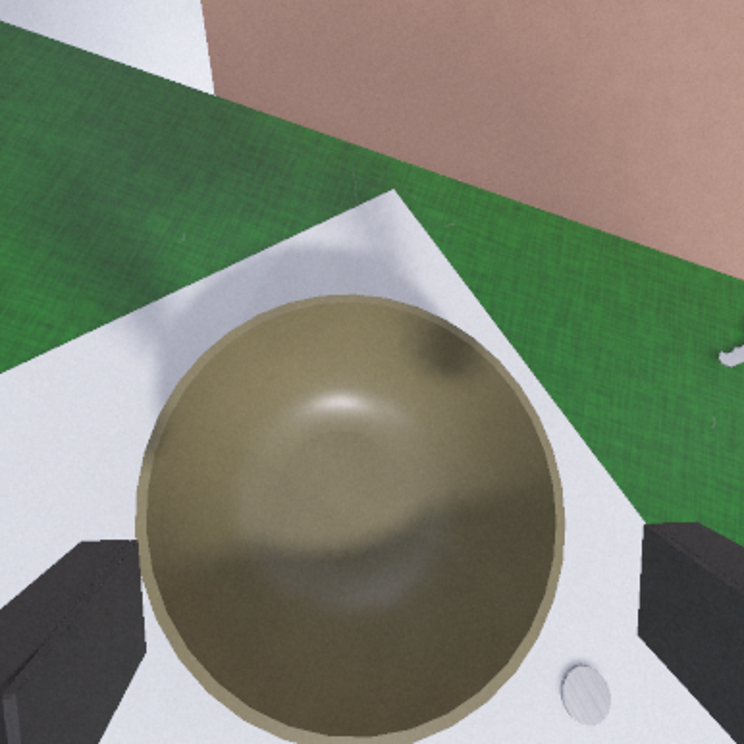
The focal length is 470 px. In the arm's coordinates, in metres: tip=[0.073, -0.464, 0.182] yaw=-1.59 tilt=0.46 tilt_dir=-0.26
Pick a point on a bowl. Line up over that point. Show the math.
Bowl: pixel (349, 523)
Going straight down, the gripper lands at: (333, 551)
Offset right in the image ≈ 0.007 m
Offset up in the image ≈ 0.009 m
Image right, in the arm's axes = (cos(yaw), sin(yaw)) = (cos(-1.59), sin(-1.59)) = (-0.019, -1.000)
Image up, in the arm's axes = (-sin(yaw), cos(yaw)) = (1.000, -0.019)
Move = offset right × image right + offset up × image up = 0.007 × (-0.019, -1.000) + 0.009 × (1.000, -0.019) = (0.009, -0.007) m
Goal = tip + move = (0.073, -0.464) + (0.009, -0.007) = (0.082, -0.471) m
Distance to move = √(0.009² + (-0.007)²) = 0.011 m
Lined up already (within 0.02 m)? 0.011 < 0.02, so yes
